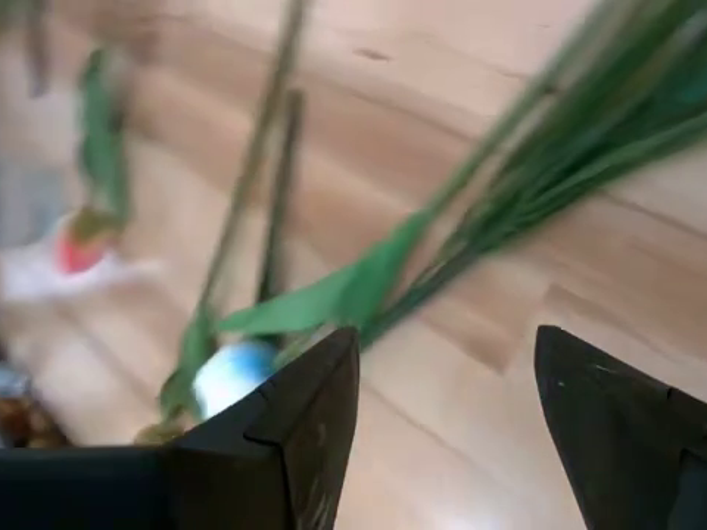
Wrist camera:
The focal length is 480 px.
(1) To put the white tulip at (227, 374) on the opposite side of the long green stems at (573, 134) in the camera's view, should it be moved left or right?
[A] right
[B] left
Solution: [A]
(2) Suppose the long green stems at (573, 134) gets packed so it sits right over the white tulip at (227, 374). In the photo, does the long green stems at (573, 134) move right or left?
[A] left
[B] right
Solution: [A]
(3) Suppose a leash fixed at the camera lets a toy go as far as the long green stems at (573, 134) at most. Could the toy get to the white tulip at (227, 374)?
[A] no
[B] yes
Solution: [A]
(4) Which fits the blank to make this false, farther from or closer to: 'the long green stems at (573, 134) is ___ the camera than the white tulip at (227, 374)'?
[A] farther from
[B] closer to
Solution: [A]
